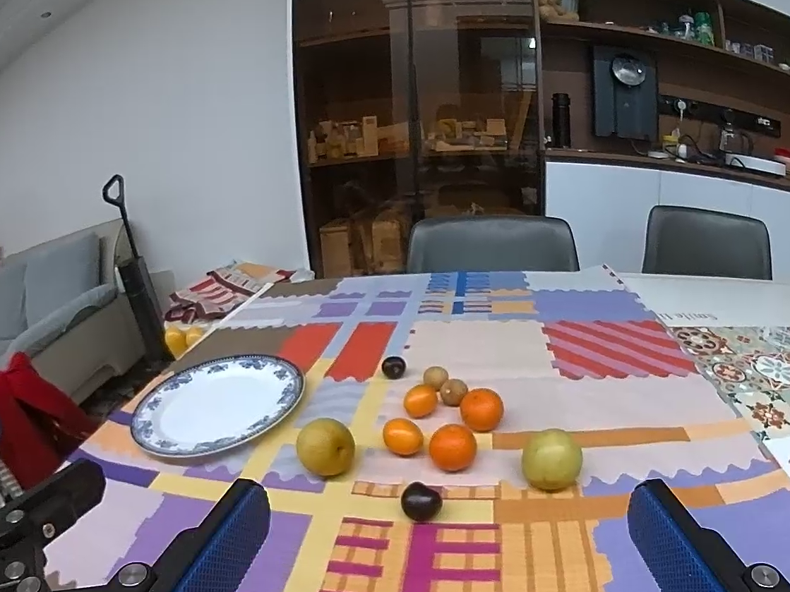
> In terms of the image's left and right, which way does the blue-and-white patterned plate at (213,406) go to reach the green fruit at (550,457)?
Right.
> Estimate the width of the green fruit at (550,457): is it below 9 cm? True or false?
True.
